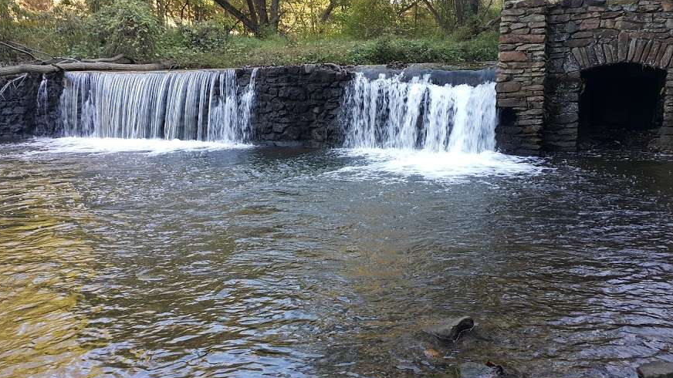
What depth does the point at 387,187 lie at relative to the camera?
7886 millimetres

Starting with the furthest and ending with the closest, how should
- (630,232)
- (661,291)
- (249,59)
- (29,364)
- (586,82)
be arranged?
(249,59) → (586,82) → (630,232) → (661,291) → (29,364)

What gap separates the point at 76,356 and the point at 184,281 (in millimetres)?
1168

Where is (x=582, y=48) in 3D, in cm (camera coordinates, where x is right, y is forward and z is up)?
(424, 1003, 243)

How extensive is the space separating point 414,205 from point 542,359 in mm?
3781

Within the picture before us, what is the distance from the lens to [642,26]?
9.59m

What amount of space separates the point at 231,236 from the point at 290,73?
301 inches

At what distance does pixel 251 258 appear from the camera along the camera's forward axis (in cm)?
490

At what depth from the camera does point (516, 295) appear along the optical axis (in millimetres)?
3983

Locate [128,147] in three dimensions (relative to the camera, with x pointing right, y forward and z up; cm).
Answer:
(-442, 1273, 88)

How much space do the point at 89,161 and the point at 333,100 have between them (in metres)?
4.85

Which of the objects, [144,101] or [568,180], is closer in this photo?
[568,180]

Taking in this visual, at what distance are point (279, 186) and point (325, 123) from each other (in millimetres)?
4588

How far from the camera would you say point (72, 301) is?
13.4 feet

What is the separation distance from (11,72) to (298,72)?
8054mm

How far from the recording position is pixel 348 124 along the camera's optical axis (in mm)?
12312

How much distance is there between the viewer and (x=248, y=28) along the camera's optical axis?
80.2 feet

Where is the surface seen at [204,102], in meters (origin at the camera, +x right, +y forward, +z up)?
(-3.01, 13.59, 1.98)

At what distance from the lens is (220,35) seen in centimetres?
1969

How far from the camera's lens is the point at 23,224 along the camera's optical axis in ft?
20.2

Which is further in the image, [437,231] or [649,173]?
[649,173]

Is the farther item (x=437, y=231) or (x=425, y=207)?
(x=425, y=207)

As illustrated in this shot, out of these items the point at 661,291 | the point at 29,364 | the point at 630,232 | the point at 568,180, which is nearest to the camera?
the point at 29,364
